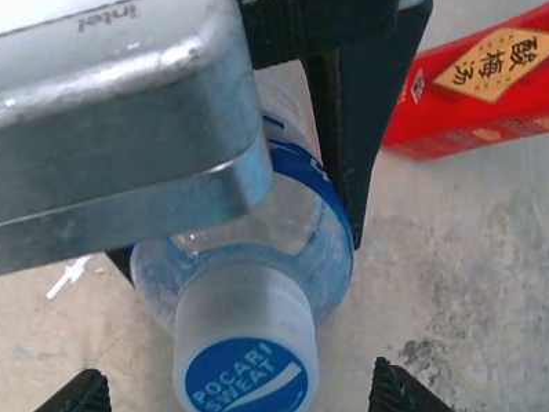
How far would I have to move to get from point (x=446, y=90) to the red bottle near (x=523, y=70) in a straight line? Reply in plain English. I get 4.6 cm.
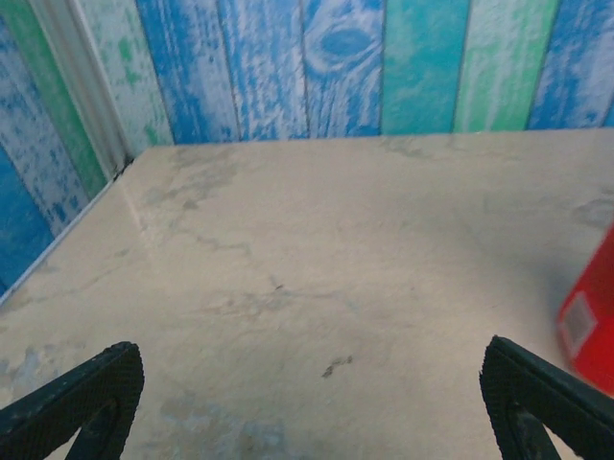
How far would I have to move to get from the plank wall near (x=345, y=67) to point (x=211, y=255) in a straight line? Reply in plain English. I get 29.4 cm.
